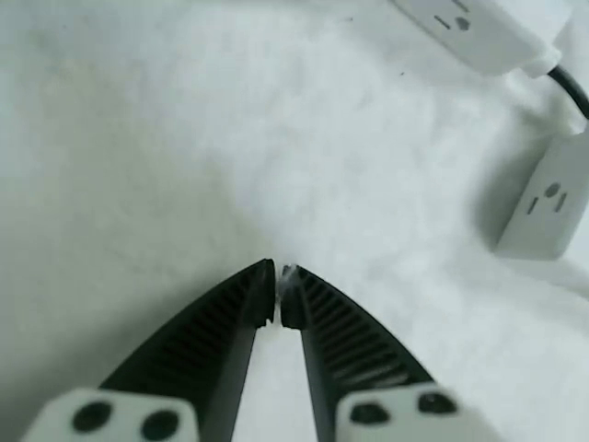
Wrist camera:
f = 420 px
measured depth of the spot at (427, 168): 14.3 cm.
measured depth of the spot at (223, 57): 13.7 cm.
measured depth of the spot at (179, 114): 13.4 cm.
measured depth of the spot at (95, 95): 13.1 cm.
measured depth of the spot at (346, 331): 10.1 cm.
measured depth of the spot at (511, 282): 14.3 cm.
